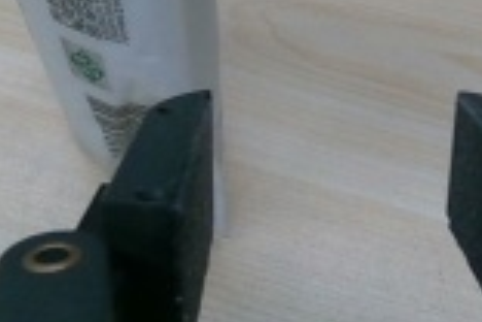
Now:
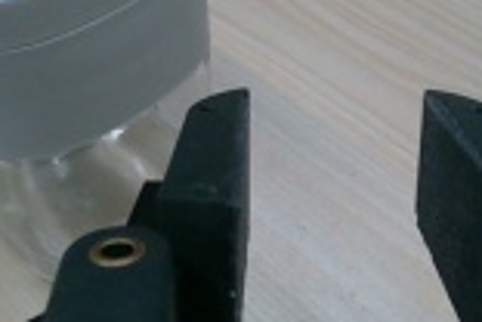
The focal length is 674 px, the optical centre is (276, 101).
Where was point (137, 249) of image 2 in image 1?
on the gripper
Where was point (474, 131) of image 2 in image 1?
on the gripper
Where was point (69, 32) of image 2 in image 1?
out of view
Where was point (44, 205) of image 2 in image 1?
out of view
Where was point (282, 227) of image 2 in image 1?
out of view
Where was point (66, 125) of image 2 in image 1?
out of view
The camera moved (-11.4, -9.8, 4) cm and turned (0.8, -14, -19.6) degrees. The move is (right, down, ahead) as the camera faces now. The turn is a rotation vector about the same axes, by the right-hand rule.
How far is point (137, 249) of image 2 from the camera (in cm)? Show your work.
Match in image 1: it moves with the camera, so can't triangulate
Estimated depth ~ 7.4 cm
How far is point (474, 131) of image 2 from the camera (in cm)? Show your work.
Match in image 1: it moves with the camera, so can't triangulate
Estimated depth ~ 9.0 cm
